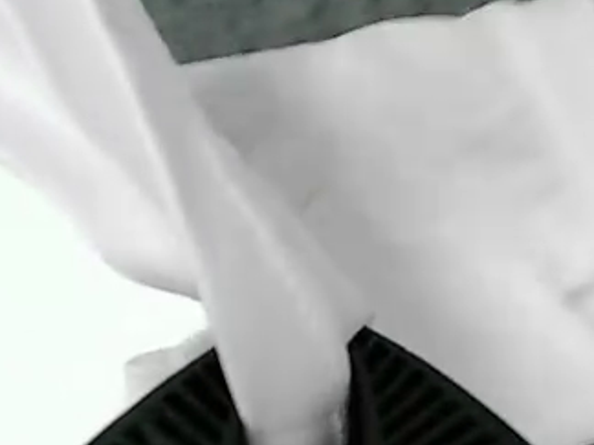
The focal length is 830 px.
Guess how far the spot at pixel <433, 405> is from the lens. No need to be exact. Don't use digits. one hundred eight millimetres
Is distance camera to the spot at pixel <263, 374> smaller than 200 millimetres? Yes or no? yes
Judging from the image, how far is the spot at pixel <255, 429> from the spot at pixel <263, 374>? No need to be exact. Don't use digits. seven millimetres
